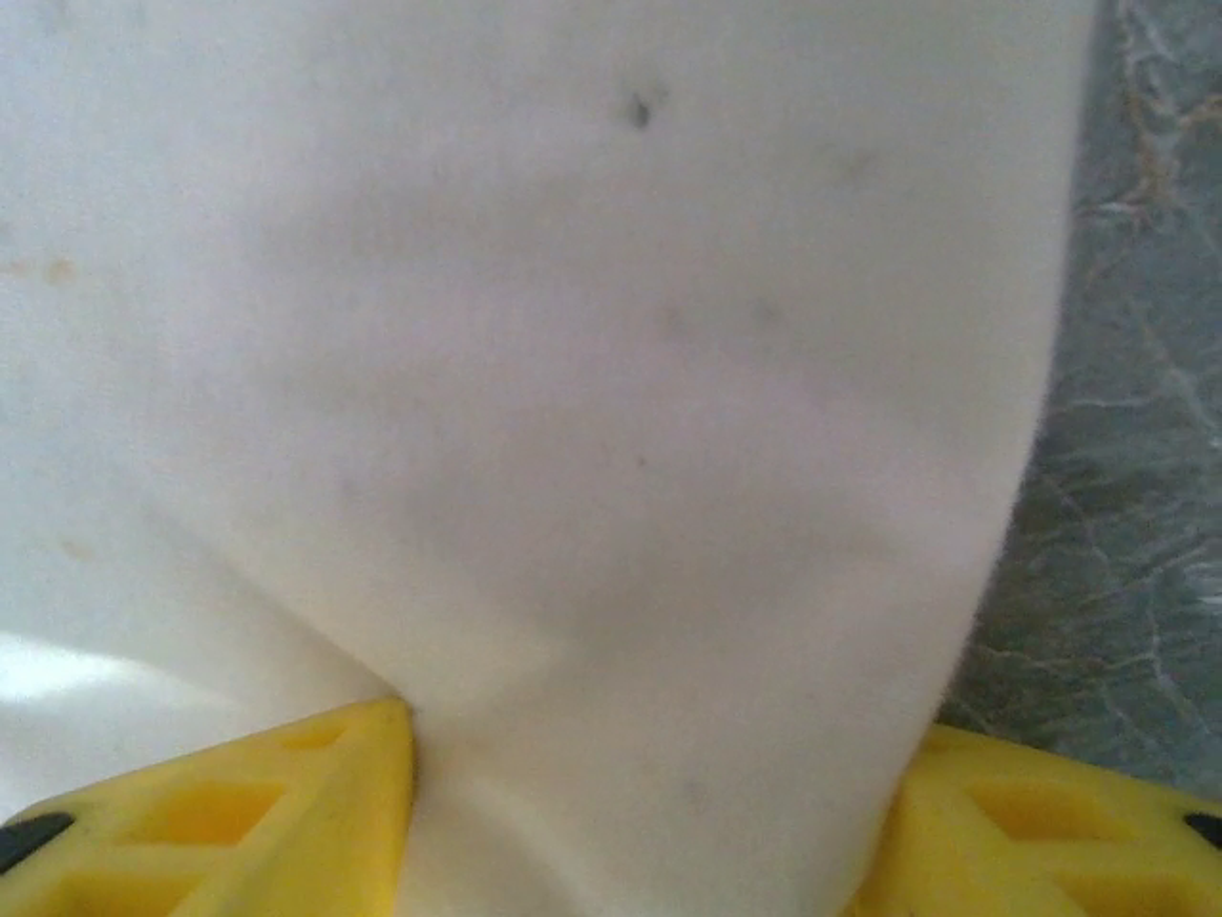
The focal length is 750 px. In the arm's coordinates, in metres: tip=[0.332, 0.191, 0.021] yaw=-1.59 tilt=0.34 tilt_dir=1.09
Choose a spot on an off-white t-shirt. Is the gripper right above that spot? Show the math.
Off-white t-shirt: at (575, 344)
Where the gripper would land: (621, 733)
Offset right in the picture ≈ -0.005 m
Offset up in the picture ≈ 0.049 m
Picture right, in the arm's axes = (cos(yaw), sin(yaw)) = (cos(-1.59), sin(-1.59)) = (-0.019, -1.000)
Picture up, in the arm's axes = (-sin(yaw), cos(yaw)) = (1.000, -0.019)
Move = offset right * picture right + offset up * picture up = -0.005 * (-0.019, -1.000) + 0.049 * (1.000, -0.019) = (0.049, 0.004) m
Goal = tip + move = (0.332, 0.191) + (0.049, 0.004) = (0.381, 0.195) m
Length of the move = sqrt(0.049^2 + 0.004^2) = 0.049 m
Lined up (within 0.02 m)? 0.049 >= 0.02, so no
